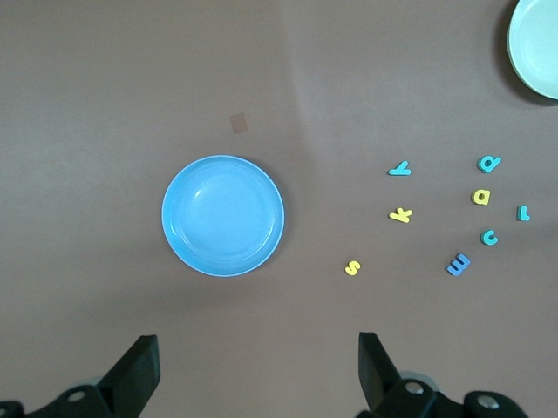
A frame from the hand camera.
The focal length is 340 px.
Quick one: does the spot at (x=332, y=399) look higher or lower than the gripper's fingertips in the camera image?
Lower
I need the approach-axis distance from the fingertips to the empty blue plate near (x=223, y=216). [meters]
0.401 meters
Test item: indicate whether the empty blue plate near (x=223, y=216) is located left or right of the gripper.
Left
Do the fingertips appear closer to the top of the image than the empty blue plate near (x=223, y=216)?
No
